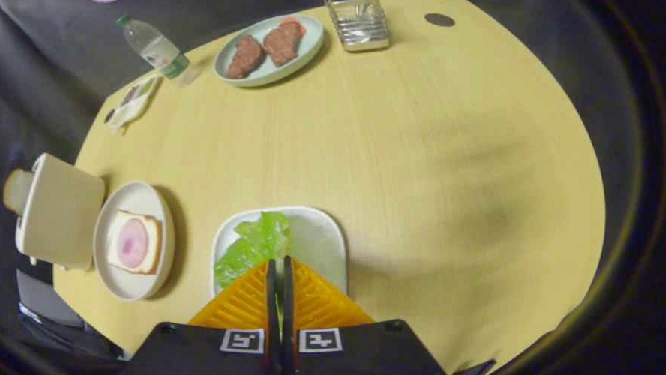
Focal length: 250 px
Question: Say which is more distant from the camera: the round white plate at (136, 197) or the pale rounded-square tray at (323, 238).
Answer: The round white plate

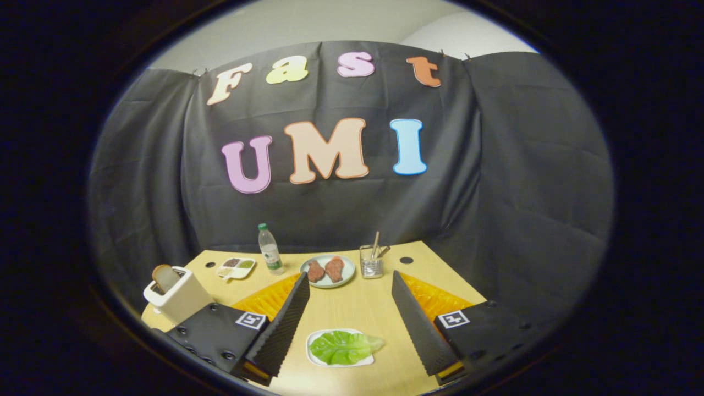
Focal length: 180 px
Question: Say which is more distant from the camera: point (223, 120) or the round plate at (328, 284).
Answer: Point (223, 120)

